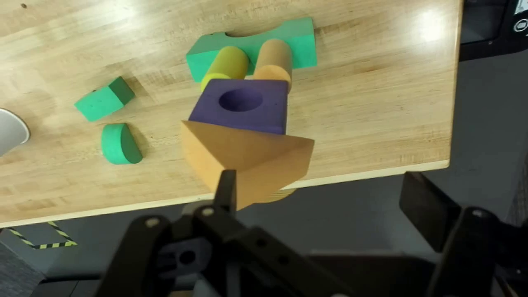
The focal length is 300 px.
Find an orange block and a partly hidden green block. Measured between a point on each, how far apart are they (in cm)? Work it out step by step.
Orange block: at (268, 157), depth ~ 20.5 cm
Partly hidden green block: at (107, 99), depth ~ 45.1 cm
Difference across the image ~ 24.9 cm
Depth difference = 45.1 - 20.5 = 24.6 cm
Total distance = sqrt(difference across the image**2 + depth difference**2) = sqrt(24.9**2 + 24.6**2) = 35.0 cm
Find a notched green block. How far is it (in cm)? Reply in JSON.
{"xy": [294, 32], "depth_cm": 34.6}
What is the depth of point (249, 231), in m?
0.095
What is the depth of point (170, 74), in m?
0.455
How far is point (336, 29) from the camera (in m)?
0.394
